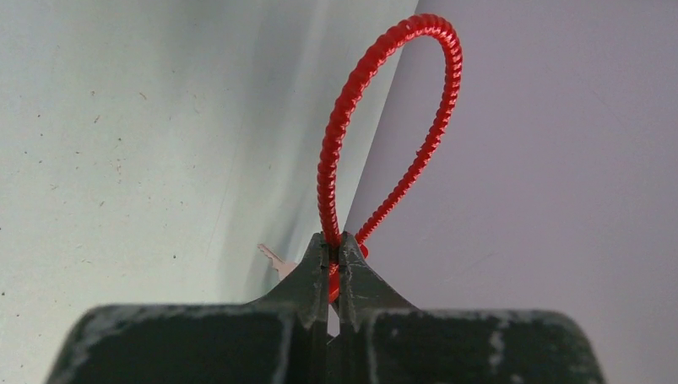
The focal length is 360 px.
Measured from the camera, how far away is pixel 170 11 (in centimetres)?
26.1

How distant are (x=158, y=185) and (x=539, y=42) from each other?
732 mm

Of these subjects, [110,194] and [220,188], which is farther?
[220,188]

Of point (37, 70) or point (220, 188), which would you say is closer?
point (37, 70)

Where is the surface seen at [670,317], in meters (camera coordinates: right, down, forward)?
(0.582, 0.221, 0.627)

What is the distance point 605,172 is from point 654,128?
0.106 m

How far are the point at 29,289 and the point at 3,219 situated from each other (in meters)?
0.055

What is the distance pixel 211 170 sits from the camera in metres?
0.357

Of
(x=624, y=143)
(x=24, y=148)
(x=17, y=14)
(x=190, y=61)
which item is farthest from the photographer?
(x=624, y=143)

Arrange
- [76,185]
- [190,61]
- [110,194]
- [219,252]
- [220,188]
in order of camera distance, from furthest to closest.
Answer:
[219,252], [220,188], [190,61], [110,194], [76,185]

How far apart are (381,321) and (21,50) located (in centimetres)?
25.0

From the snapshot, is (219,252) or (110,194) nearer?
(110,194)

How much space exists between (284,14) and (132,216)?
0.808 feet

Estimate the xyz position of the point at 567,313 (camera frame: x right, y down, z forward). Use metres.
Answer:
(0.437, 0.232, 0.684)

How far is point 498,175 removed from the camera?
0.728 m

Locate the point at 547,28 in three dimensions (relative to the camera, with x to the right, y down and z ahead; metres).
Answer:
(0.404, -0.318, 0.699)

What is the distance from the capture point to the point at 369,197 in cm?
80.4

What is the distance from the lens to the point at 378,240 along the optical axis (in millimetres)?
816

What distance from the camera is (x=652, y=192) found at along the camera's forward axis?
0.638 meters

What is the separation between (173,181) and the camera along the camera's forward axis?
317 millimetres

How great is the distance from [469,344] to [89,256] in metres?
0.310

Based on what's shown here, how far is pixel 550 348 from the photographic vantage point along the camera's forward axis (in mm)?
32

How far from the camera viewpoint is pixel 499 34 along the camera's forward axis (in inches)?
28.74
